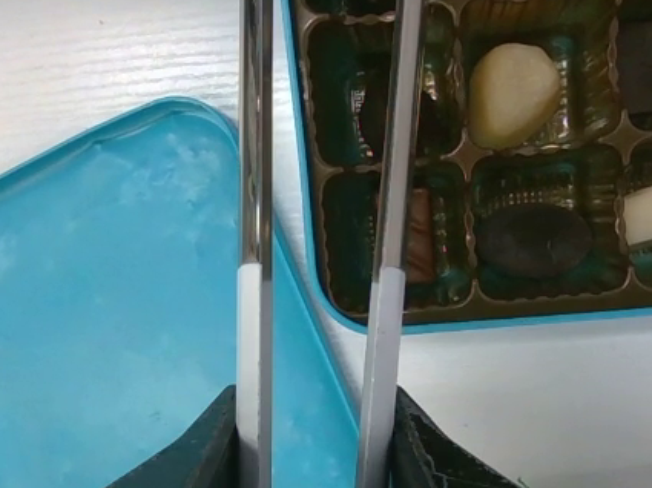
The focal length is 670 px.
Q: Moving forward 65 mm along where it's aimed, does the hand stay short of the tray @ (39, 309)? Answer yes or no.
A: yes
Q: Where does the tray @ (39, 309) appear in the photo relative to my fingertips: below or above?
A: above
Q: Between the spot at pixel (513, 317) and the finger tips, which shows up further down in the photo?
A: the finger tips
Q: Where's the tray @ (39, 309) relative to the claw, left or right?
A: left
